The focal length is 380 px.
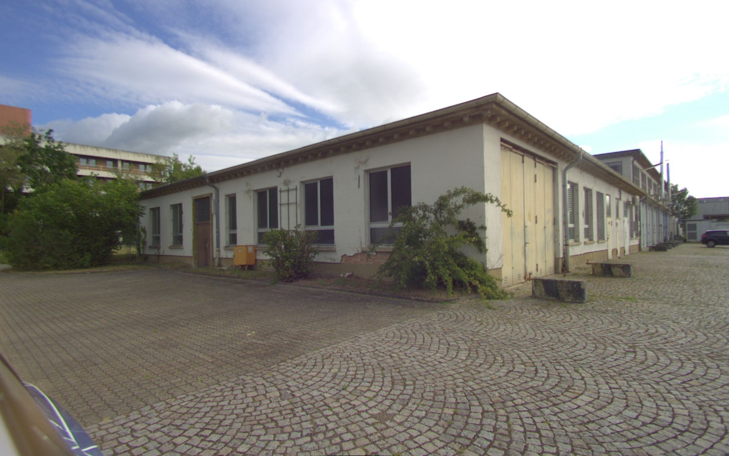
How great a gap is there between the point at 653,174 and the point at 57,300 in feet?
155

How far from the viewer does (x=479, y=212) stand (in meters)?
8.60

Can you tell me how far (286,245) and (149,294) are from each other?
3.82 metres

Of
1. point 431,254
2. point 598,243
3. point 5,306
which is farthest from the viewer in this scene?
point 598,243

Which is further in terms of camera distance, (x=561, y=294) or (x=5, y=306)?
(x=5, y=306)

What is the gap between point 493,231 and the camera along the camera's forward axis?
343 inches

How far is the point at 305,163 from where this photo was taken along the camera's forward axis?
12.7 m

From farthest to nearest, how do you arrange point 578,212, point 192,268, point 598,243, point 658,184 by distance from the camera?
point 658,184, point 192,268, point 598,243, point 578,212

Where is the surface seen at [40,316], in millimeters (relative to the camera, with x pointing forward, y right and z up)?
(7473, -6284, -1717)

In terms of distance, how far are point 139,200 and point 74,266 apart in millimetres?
6088

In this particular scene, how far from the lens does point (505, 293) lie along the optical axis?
27.1 feet

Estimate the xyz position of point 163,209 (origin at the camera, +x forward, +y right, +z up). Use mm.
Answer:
(21180, -10897, 933)

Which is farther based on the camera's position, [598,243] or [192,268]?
[192,268]

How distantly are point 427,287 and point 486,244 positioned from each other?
5.32 feet

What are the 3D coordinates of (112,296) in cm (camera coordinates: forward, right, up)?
(1014, -660, -181)

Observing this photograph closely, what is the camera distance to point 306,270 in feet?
36.3

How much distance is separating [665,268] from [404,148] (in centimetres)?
1218

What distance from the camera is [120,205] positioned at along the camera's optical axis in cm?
2016

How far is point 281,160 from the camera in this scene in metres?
13.3

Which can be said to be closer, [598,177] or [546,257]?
[546,257]

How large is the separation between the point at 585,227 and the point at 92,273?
68.7 ft

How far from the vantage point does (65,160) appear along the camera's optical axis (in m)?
42.0

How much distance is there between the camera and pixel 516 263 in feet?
33.0
